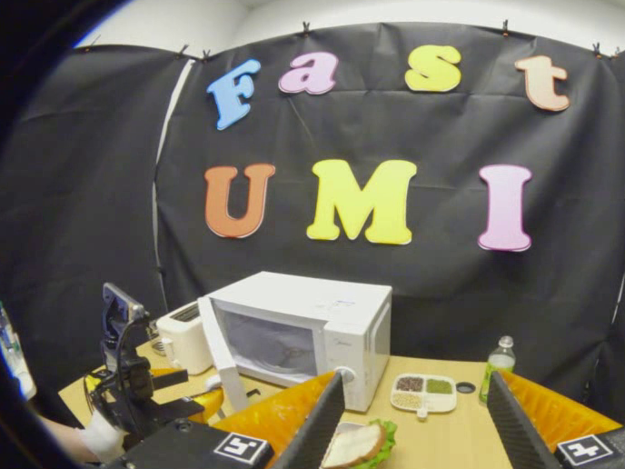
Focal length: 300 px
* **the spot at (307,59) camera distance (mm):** 971
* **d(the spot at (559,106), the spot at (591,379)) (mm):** 1147
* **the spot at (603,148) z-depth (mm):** 541
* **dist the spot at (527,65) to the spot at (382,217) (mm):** 836
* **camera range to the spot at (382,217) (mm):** 924
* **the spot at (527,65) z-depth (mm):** 652
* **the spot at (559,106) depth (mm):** 618
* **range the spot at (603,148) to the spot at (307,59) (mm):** 1138
